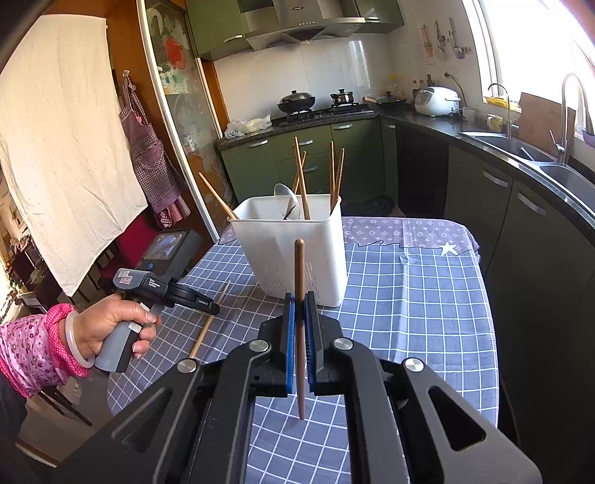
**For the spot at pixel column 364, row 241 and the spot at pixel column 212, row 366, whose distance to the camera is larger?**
Looks like the spot at pixel column 364, row 241.

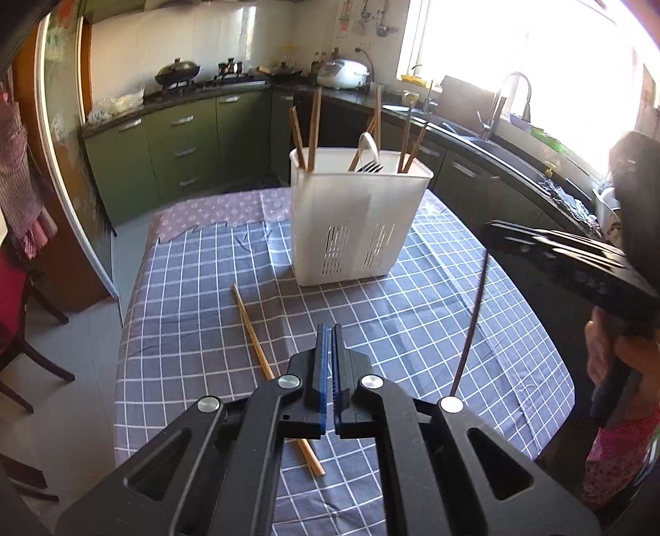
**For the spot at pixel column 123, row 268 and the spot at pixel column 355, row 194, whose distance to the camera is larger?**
Looks like the spot at pixel column 123, row 268.

